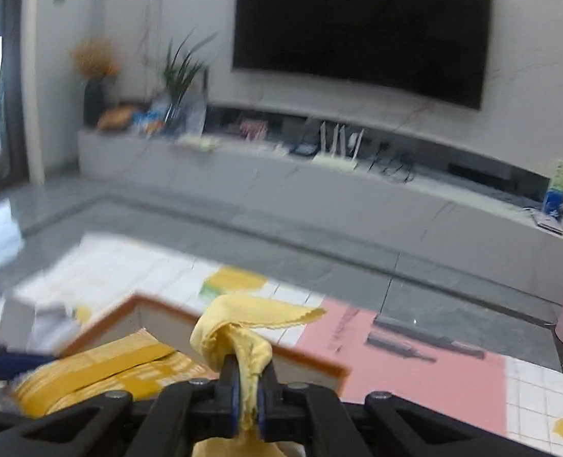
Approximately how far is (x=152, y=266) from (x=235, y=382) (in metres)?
0.532

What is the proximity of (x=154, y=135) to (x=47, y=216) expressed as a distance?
2.395 ft

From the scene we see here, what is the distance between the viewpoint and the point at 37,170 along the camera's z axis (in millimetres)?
2140

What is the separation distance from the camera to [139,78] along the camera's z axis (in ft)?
7.114

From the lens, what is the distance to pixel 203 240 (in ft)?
5.217

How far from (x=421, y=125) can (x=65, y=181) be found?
6.877 feet

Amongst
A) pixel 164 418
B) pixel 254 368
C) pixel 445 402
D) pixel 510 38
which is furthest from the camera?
pixel 510 38

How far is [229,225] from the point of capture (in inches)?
68.98

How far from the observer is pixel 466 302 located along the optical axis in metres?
1.352

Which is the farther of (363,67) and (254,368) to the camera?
(363,67)

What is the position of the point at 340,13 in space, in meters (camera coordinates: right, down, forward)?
(0.279, -0.974, 1.520)

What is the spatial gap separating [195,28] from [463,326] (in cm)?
195.1

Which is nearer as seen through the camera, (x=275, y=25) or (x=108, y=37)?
(x=275, y=25)

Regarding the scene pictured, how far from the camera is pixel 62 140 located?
2.263 metres

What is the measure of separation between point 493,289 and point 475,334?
38.9 cm

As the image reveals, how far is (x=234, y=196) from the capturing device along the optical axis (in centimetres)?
189.5

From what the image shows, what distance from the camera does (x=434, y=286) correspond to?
1441 mm

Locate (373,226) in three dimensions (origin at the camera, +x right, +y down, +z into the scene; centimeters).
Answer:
(40.4, -1.4, 166.7)

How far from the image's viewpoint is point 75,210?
1.782m

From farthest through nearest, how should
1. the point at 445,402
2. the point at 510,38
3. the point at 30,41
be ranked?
the point at 30,41 → the point at 510,38 → the point at 445,402

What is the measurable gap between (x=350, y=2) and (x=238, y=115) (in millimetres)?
862

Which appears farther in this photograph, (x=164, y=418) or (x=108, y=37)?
(x=108, y=37)

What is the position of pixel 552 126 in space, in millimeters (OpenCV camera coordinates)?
(1243, -508, 1398)
